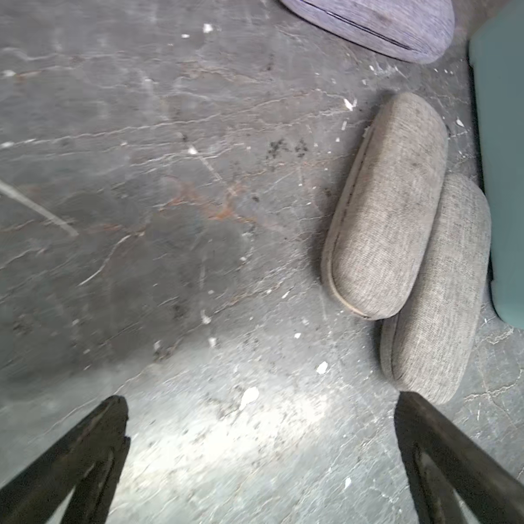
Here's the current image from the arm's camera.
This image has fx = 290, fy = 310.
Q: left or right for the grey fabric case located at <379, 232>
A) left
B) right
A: B
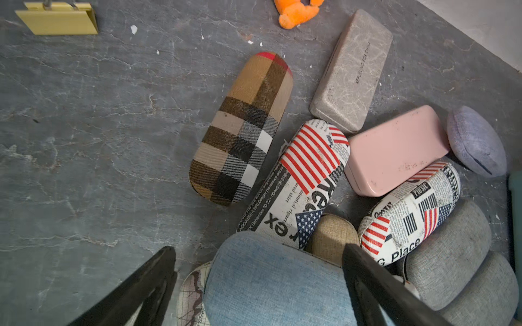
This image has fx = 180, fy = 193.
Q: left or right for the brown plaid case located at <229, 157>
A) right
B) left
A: B
